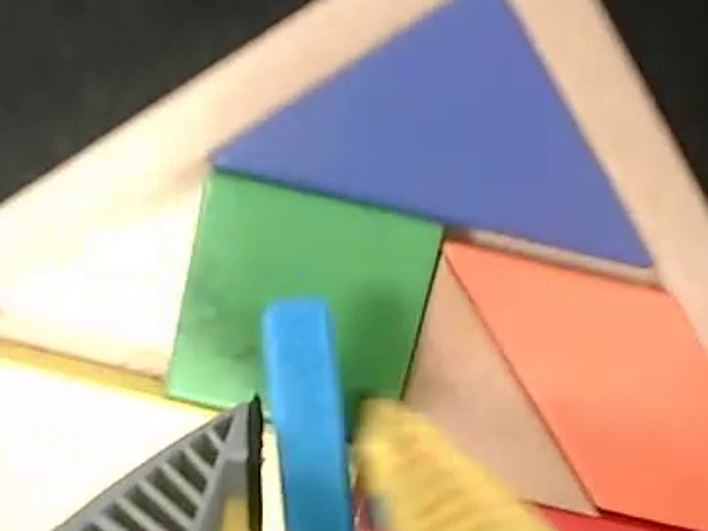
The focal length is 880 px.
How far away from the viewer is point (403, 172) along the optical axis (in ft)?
0.427

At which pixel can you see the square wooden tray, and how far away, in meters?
[623,133], 0.131 meters

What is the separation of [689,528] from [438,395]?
0.045 metres

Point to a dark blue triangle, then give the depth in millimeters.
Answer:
(456, 133), 130 millimeters

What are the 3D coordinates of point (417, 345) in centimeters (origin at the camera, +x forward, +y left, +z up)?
(13.5, -1.0, -1.2)

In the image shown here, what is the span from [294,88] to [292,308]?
3.4 centimetres

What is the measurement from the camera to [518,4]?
12.9 centimetres

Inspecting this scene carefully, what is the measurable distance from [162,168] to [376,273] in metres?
0.036

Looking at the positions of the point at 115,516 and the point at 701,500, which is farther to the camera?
the point at 701,500

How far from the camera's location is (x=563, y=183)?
0.432 feet

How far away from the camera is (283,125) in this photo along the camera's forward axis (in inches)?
5.14

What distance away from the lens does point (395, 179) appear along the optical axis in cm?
13.0

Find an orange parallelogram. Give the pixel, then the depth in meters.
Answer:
[619,403], 0.137 meters

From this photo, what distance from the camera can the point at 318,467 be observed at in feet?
0.379

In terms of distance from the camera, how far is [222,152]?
13.2cm

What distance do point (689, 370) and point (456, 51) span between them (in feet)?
0.195

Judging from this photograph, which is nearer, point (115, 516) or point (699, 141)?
point (115, 516)

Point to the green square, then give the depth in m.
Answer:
[290,242], 0.130 m

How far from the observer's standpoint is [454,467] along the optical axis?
0.369ft

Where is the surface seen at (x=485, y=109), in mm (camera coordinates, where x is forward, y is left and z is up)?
(129, -19, 22)
